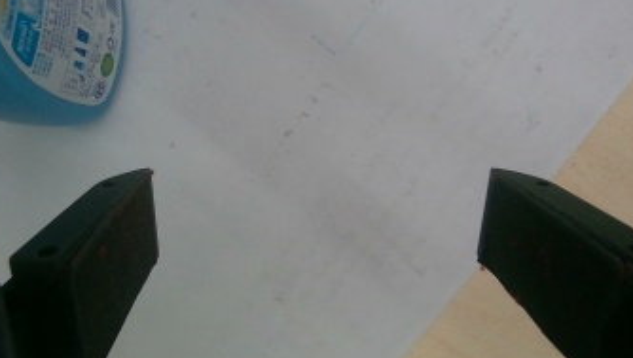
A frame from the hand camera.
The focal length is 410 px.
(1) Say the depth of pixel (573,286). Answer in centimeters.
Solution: 7.7 cm
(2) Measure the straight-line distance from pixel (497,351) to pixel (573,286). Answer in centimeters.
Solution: 21.3 cm
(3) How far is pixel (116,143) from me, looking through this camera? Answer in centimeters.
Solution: 23.5 cm
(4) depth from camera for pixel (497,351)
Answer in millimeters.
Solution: 261 mm
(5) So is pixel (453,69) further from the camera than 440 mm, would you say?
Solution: no
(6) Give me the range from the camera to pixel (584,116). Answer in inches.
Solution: 9.8 in
